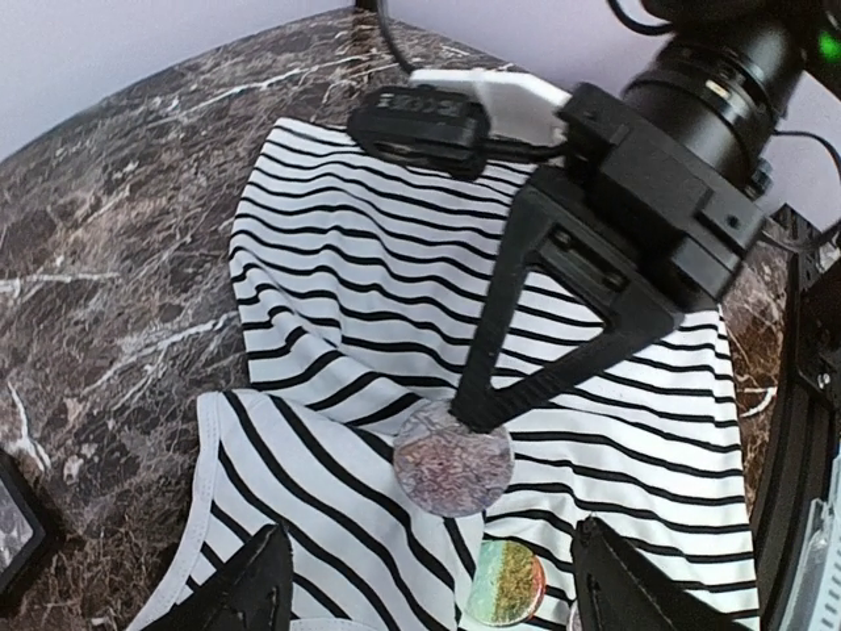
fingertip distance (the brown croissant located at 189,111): can't see any brown croissant
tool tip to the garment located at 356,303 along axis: 0.182 m
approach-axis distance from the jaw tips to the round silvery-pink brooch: 0.057 m
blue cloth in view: N
